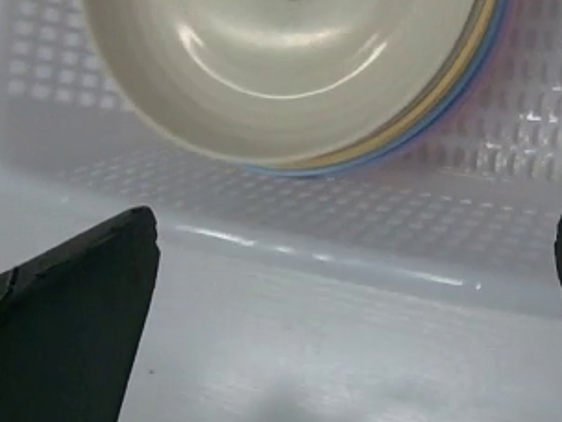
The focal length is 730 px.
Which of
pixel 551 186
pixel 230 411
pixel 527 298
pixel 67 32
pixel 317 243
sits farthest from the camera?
pixel 230 411

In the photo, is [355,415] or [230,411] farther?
[230,411]

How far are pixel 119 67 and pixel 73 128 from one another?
0.062 m

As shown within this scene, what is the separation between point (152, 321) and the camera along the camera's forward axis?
0.447 meters

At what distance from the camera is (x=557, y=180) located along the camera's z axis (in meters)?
0.334

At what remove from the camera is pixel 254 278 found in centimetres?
41.4

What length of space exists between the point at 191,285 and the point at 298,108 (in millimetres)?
155

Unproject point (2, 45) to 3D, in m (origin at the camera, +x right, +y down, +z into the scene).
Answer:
(-0.134, -0.081, 0.364)

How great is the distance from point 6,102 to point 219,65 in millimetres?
109

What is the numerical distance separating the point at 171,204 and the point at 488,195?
150 millimetres

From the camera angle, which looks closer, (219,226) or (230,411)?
(219,226)

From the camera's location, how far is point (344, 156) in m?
0.308

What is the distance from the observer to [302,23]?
1.034 ft

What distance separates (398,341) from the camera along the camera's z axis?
375 mm

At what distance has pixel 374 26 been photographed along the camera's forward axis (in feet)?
0.977

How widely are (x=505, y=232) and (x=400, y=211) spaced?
4.9 centimetres

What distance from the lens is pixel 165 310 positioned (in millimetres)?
443

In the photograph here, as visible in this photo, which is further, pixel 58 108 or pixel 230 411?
pixel 230 411

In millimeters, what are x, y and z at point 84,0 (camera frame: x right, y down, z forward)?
(-90, -97, 341)

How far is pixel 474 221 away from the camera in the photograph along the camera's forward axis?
315mm

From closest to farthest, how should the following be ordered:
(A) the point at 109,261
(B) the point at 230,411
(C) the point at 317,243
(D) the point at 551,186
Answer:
(A) the point at 109,261 → (C) the point at 317,243 → (D) the point at 551,186 → (B) the point at 230,411

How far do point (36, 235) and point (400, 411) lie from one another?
0.843ft

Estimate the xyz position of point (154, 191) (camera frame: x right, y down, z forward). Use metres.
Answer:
(-0.057, -0.010, 0.348)
